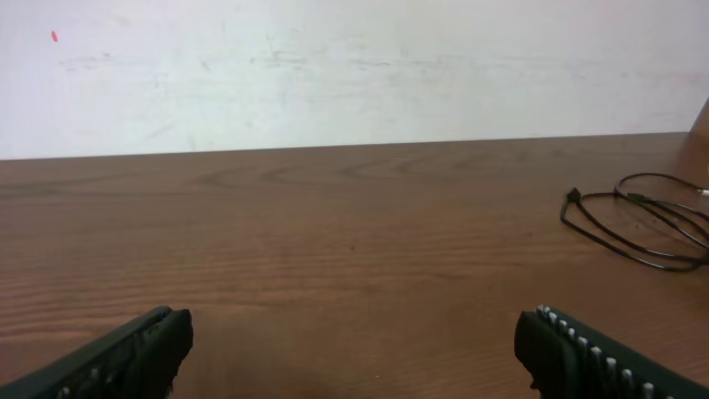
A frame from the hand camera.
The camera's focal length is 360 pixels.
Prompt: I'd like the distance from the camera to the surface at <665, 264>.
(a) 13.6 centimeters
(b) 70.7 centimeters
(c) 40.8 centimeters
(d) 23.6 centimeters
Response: c

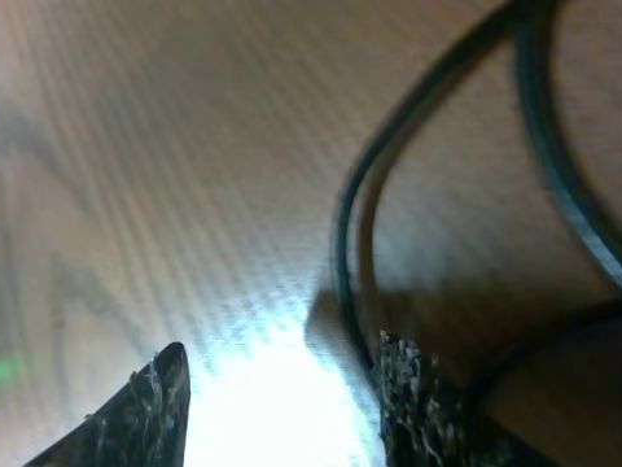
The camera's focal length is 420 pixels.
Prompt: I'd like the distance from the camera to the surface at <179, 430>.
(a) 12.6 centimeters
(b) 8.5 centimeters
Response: b

